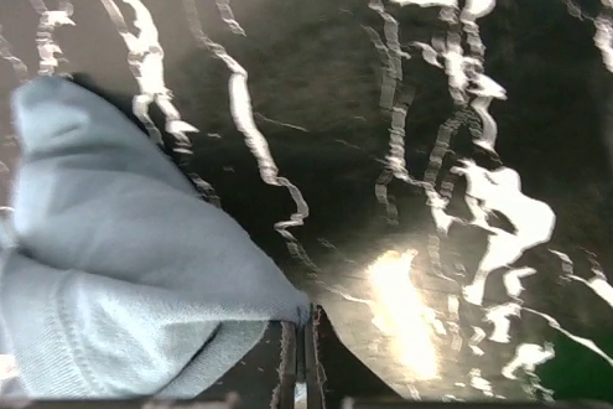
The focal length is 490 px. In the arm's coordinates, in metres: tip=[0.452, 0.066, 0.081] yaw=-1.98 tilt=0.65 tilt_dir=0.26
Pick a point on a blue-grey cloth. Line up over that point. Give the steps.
Blue-grey cloth: pixel (121, 288)
Where the gripper would land: (373, 241)
Error right in the picture: about -0.064 m
Error up in the picture: about -0.001 m
Picture right, in the arm's axes = (cos(yaw), sin(yaw)) = (cos(-1.98), sin(-1.98)) = (-0.398, -0.917)
Picture up, in the arm's axes = (-sin(yaw), cos(yaw)) = (0.917, -0.398)
Move = error right * picture right + error up * picture up = -0.064 * (-0.398, -0.917) + (-0.001) * (0.917, -0.398) = (0.025, 0.059) m
Goal = tip + move = (0.452, 0.066) + (0.025, 0.059) = (0.477, 0.125) m
Length of the move = sqrt(0.025^2 + 0.059^2) = 0.064 m
Lined up before the move (within 0.02 m)? 0.064 >= 0.02, so no
